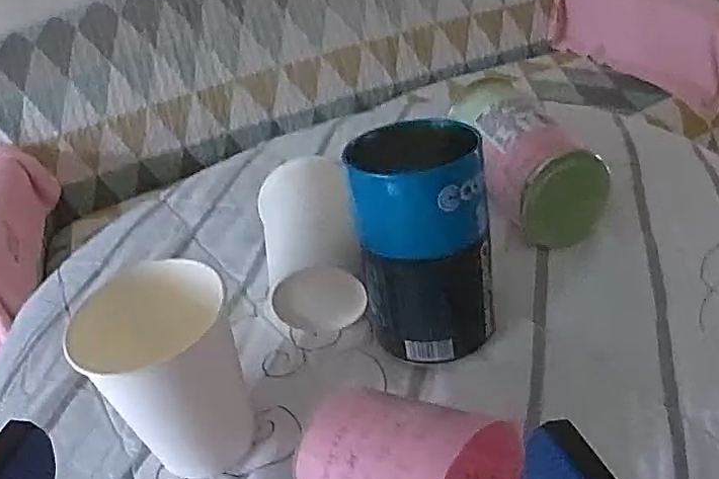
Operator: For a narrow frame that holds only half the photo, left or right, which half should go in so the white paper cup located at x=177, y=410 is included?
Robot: left
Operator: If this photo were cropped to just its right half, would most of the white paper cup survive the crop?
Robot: no
